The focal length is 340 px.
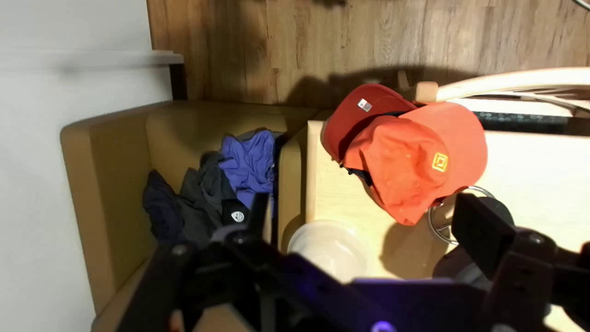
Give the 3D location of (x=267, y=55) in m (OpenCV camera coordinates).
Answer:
(-0.131, -0.480, 1.459)

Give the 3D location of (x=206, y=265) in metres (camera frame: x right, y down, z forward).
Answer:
(-0.029, 0.032, 0.110)

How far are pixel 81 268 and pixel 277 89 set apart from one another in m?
0.99

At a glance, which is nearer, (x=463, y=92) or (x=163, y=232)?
(x=463, y=92)

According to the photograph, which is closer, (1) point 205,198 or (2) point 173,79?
(1) point 205,198

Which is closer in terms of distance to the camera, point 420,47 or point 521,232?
point 521,232

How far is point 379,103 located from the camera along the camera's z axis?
2.082 ft

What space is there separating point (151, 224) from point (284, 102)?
2.414 ft

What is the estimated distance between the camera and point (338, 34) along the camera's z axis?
53.90 inches

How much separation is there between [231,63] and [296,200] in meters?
0.92

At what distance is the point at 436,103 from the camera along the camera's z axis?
0.56 metres

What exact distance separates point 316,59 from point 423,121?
897 mm

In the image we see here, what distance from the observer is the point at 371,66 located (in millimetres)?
1372

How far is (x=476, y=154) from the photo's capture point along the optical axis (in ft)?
1.97

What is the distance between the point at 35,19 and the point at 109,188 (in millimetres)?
535

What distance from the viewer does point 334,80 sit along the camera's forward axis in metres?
1.42

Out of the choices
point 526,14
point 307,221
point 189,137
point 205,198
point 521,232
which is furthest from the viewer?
point 526,14

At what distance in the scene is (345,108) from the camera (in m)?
0.66

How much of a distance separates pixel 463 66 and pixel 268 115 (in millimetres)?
779

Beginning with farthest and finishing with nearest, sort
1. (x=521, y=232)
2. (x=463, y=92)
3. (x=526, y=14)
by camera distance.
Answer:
(x=526, y=14), (x=463, y=92), (x=521, y=232)

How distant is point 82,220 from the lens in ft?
3.46

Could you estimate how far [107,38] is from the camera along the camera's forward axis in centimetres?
127.6

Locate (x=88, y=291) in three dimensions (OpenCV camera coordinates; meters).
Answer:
(-0.696, 0.416, 1.128)
